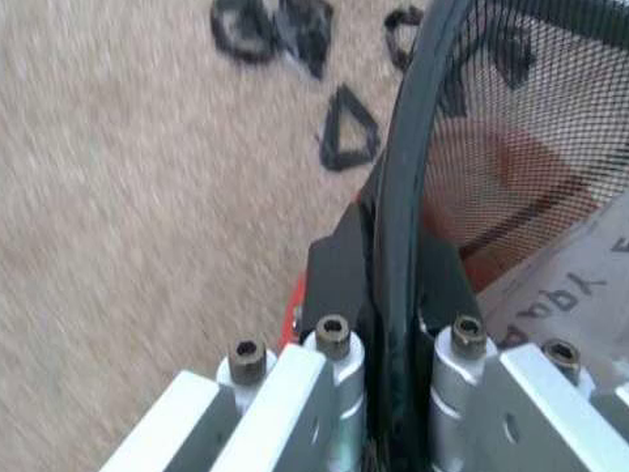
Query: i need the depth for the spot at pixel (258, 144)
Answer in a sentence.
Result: The depth of the spot at pixel (258, 144) is 39.2 cm.
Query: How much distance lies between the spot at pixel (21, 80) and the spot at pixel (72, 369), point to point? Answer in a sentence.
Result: The estimated distance from the spot at pixel (72, 369) to the spot at pixel (21, 80) is 17.5 cm.
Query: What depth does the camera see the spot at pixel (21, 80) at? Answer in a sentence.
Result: From the look of it, the spot at pixel (21, 80) is 34.5 cm from the camera.
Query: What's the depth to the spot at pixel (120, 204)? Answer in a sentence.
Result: The camera sees the spot at pixel (120, 204) at a depth of 35.2 cm.
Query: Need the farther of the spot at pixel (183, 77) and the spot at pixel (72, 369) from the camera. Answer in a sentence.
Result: Between the spot at pixel (72, 369) and the spot at pixel (183, 77), the one that lies farther from the camera is the spot at pixel (183, 77).
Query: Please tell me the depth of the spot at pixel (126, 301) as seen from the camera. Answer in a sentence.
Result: The distance between the lens and the spot at pixel (126, 301) is 34.3 cm.
